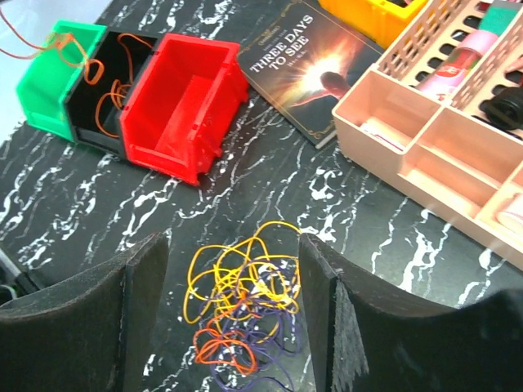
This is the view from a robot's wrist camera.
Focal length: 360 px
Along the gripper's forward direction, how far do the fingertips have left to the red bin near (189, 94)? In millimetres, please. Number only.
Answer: 389
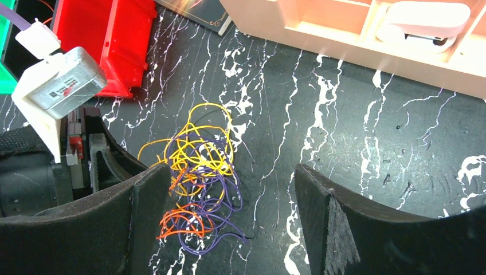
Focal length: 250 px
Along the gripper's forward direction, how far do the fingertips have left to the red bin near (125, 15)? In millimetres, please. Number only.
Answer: 278
